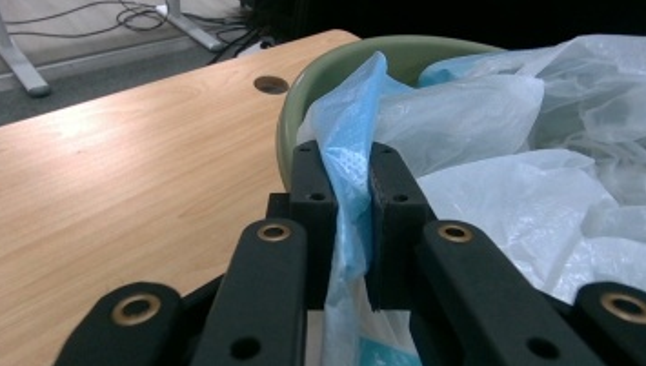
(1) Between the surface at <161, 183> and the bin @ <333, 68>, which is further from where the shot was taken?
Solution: The surface at <161, 183>
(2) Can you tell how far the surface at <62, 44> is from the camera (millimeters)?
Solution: Approximately 1647mm
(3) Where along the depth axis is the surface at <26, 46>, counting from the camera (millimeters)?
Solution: Approximately 1590mm
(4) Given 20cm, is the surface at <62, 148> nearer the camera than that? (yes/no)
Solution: No
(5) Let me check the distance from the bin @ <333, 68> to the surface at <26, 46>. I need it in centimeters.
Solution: Approximately 192cm
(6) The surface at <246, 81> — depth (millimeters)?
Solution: Approximately 541mm
